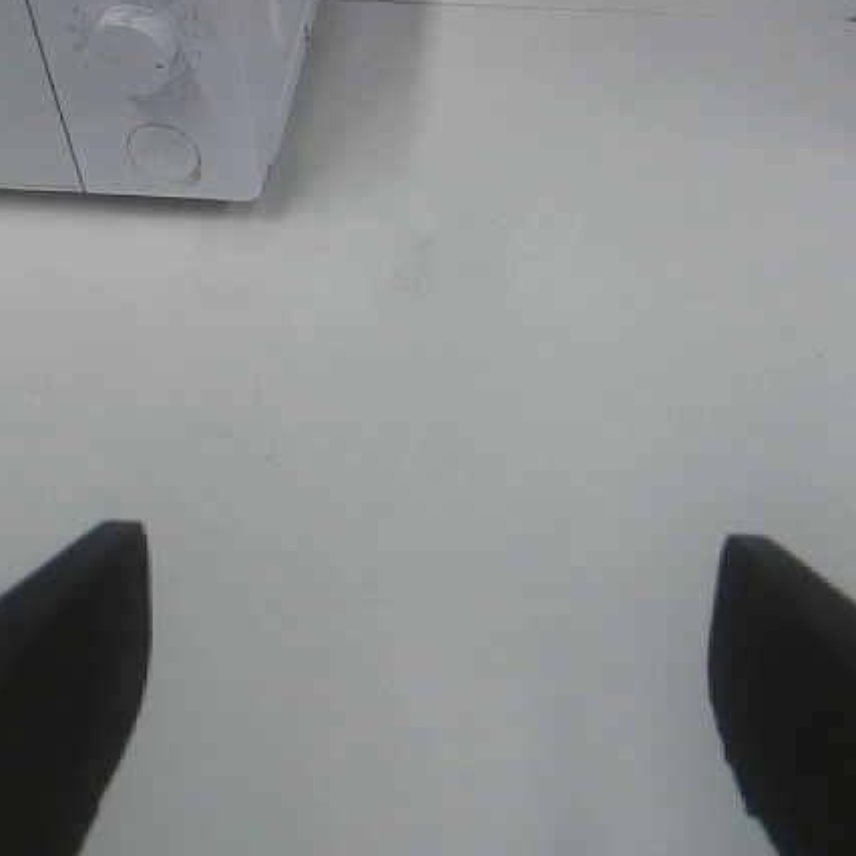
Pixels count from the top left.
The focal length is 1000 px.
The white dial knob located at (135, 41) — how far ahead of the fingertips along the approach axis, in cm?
Approx. 36.3cm
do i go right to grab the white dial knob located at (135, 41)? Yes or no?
No
